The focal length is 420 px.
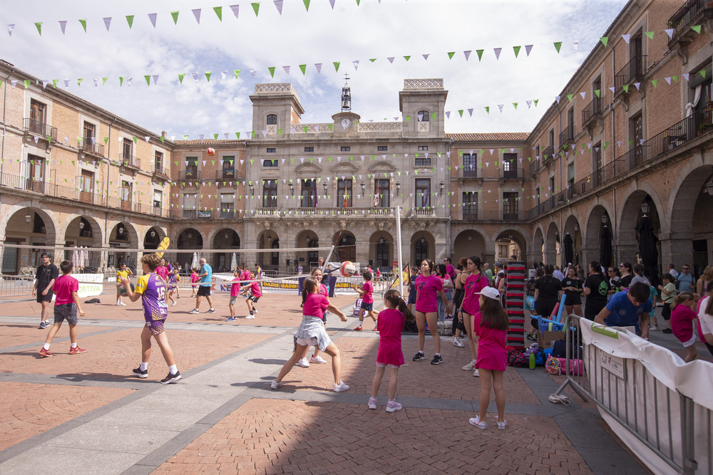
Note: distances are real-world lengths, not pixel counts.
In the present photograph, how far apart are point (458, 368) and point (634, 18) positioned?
17.9 meters

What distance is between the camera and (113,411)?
176 inches

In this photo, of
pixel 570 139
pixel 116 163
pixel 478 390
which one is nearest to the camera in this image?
pixel 478 390

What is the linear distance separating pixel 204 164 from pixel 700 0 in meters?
33.7

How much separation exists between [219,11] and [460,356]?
8033 mm

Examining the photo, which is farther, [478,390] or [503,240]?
[503,240]

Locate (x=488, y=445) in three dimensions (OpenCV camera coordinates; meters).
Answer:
(1.22, 1.93, 3.89)

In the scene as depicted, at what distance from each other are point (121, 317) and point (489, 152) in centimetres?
2938

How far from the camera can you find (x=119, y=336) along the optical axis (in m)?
8.79

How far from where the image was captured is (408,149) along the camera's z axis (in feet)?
109

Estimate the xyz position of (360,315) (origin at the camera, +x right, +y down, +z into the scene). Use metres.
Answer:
(0.09, 1.85, 9.89)

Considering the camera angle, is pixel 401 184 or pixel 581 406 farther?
pixel 401 184

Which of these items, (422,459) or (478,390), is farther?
(478,390)

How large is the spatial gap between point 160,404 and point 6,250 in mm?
27322

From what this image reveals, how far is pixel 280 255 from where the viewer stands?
34.4m

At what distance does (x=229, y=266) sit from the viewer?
36.9 metres

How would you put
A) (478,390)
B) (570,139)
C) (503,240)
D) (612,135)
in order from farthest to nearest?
(503,240), (570,139), (612,135), (478,390)

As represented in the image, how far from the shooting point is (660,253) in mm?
18297

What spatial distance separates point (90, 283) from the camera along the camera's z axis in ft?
48.6

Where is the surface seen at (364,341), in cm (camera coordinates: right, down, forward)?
(17, 219, 883)

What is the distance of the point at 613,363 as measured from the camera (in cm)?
397

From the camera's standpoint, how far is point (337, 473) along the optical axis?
3336 millimetres

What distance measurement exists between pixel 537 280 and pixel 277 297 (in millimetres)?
12998
